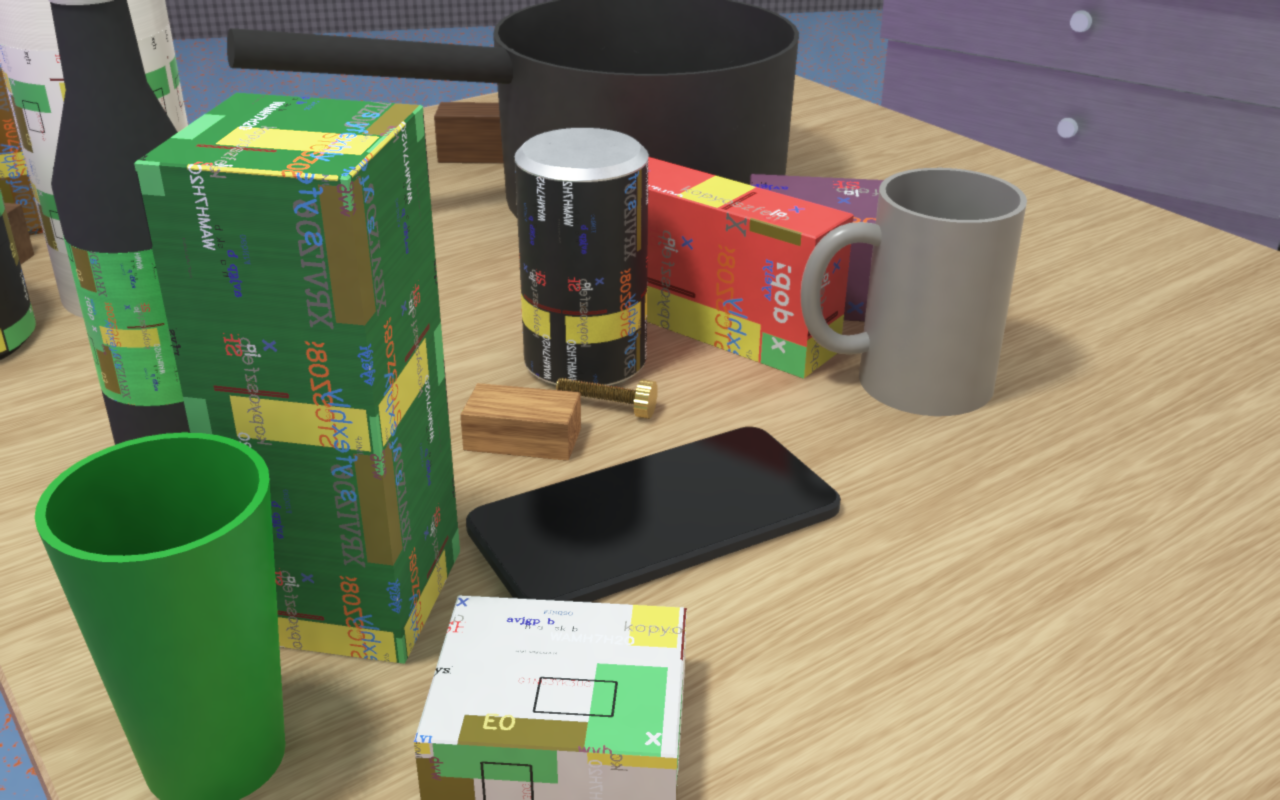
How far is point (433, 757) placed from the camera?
42.3 centimetres

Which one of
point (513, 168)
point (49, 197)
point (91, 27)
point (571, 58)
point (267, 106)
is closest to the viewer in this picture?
point (267, 106)

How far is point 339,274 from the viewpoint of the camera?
40.7 cm

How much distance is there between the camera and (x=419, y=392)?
0.476 meters

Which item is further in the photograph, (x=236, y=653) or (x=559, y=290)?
(x=559, y=290)

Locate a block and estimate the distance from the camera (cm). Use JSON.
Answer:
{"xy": [521, 421], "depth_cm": 60.4}

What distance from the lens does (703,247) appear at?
685 millimetres

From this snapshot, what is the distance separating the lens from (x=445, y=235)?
0.837 metres

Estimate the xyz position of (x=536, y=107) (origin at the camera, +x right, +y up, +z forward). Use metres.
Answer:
(-0.064, 0.181, 0.793)

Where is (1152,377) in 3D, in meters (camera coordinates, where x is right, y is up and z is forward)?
(0.274, 0.012, 0.684)

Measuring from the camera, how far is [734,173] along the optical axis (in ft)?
2.647

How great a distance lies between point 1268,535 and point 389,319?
0.395 m

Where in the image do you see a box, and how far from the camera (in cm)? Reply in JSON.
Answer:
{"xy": [739, 266], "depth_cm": 67.5}

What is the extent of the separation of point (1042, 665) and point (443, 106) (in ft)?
2.066

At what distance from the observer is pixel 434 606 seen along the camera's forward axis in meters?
0.521

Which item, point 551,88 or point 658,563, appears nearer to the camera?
point 658,563

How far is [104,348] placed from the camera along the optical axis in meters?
0.566

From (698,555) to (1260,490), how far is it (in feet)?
0.887

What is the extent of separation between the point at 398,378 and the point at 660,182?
0.287 metres
